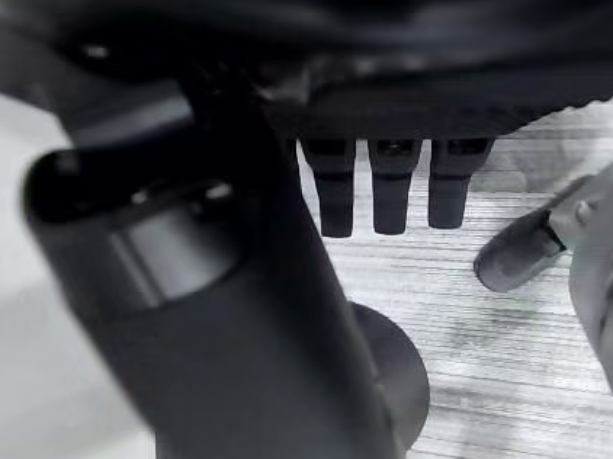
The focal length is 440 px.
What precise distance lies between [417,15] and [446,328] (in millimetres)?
552

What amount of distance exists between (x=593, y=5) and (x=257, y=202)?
5.5cm

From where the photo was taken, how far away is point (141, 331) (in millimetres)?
76

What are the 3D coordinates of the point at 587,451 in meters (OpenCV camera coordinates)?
(0.358, 0.283, 0.526)

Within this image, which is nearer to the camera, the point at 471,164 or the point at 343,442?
the point at 343,442

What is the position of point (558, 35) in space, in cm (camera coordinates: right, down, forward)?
(3.7, -2.8, 6.2)

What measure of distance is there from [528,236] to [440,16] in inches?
19.32

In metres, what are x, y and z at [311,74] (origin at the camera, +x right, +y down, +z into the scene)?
(0.001, -0.024, 0.067)

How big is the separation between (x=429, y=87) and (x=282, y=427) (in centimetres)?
6.9

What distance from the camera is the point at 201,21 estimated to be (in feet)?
0.191

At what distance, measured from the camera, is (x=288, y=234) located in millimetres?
72

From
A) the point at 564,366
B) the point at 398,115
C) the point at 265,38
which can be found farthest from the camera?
the point at 564,366

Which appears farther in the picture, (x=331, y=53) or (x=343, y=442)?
(x=343, y=442)

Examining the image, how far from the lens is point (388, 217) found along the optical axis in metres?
0.191

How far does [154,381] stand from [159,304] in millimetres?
16

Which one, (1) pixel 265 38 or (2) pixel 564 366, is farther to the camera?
(2) pixel 564 366

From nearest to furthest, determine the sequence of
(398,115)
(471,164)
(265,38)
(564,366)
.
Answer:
(265,38), (398,115), (471,164), (564,366)

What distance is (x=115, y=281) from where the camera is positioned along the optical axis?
7.2 cm

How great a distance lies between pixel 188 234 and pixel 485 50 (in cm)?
5.1

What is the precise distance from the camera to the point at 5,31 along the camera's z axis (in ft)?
0.212

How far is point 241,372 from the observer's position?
0.080m

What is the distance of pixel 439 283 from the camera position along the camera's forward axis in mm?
554

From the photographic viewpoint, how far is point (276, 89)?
7.0 centimetres
